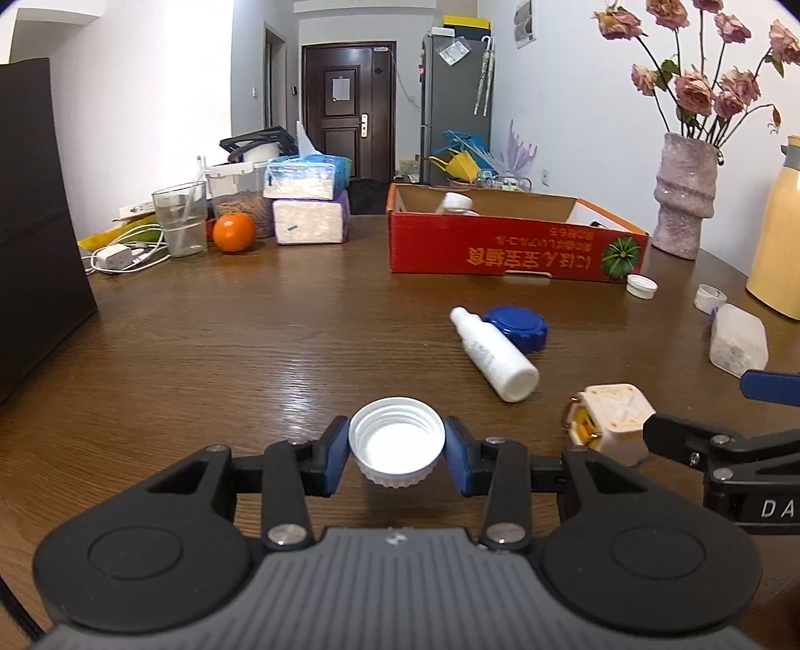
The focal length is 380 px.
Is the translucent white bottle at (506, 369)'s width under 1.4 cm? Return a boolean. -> false
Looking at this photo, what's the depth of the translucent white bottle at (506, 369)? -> 23 cm
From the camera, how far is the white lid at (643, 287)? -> 38 cm
